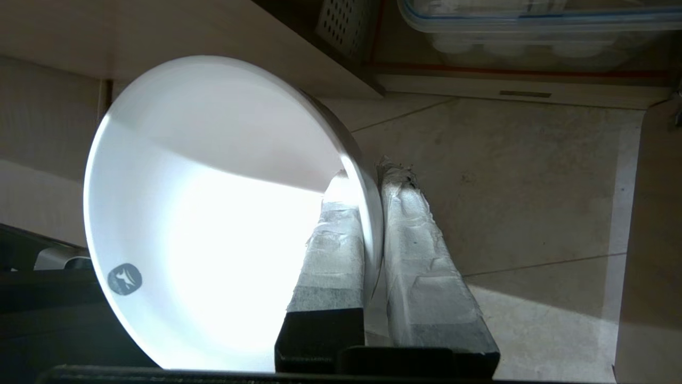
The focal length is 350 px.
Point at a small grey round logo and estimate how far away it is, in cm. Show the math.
Location: (124, 279)
Endpoints: (118, 266), (131, 293)
Size in pixels = sqrt((131 - 118)^2 + (293 - 266)^2) = 30 px
Physical size: about 1.2 cm
Depth = focal length * physical size / size in pixels = 350 * 1.2 / 30 = 14.0 cm
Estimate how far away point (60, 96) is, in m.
0.928
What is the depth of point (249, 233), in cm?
15.7
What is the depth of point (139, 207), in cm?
14.2
